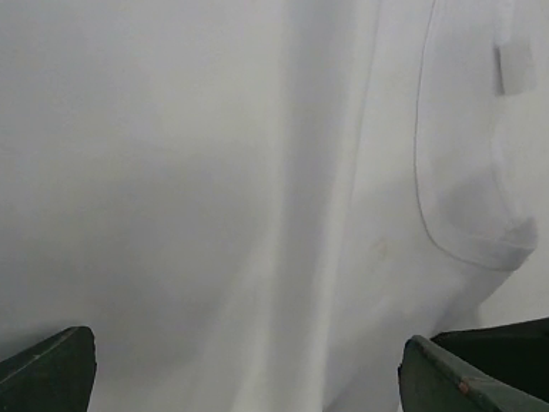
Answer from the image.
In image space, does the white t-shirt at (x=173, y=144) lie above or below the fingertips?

Above.

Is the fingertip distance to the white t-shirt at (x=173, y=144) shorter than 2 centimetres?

No.

